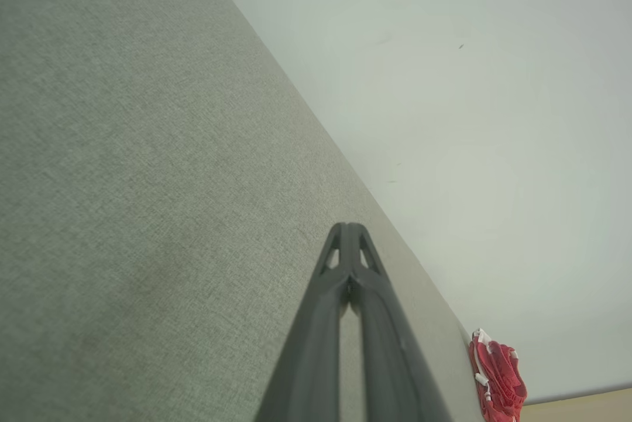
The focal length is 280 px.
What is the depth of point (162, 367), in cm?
14.0
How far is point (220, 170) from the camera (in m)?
0.218
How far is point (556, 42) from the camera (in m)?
0.490
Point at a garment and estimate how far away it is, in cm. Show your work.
Position in the image: (501, 388)
Opposite edges: (476, 380), (518, 370)
Size in the image = √((518 − 476)² + (380 − 370)²) = 43 px
Actual size ≈ 8.7 cm
Depth = focal length × actual size ÷ size in the image = 280 × 8.7 ÷ 43 = 56.7 cm
